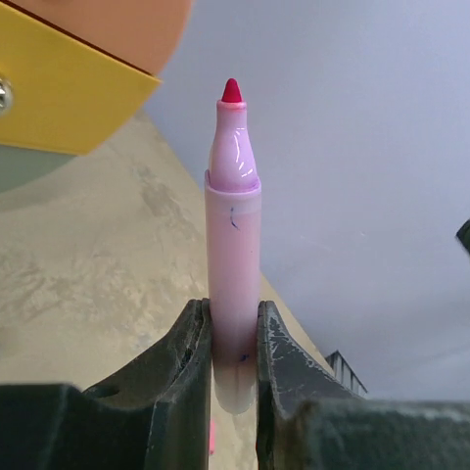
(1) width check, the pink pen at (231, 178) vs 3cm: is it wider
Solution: nope
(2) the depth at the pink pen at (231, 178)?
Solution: Depth: 4.1in.
